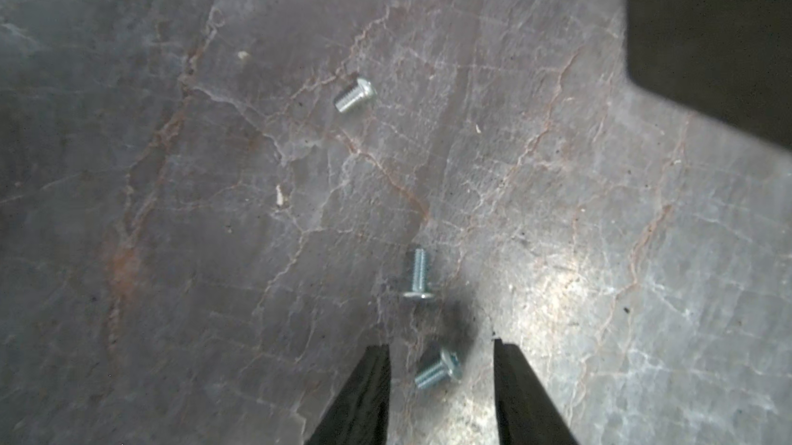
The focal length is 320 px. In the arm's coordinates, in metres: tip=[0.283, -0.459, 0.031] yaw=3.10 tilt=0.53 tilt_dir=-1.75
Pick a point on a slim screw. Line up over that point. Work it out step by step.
Slim screw: pixel (418, 292)
Where the gripper would land: (432, 343)
Gap right in the picture: about -0.006 m
Gap up in the picture: about 0.018 m
Picture right, in the arm's axes = (cos(yaw), sin(yaw)) = (cos(3.10), sin(3.10)) = (-0.999, 0.042)
Picture up, in the arm's axes = (-sin(yaw), cos(yaw)) = (-0.042, -0.999)
Move = gap right * picture right + gap up * picture up = -0.006 * (-0.999, 0.042) + 0.018 * (-0.042, -0.999) = (0.005, -0.018) m
Target = tip + move = (0.283, -0.459) + (0.005, -0.018) = (0.288, -0.477) m
Distance to move = sqrt(0.005^2 + (-0.018)^2) = 0.019 m
Lined up before moving (within 0.02 m)? 0.019 < 0.02, so yes
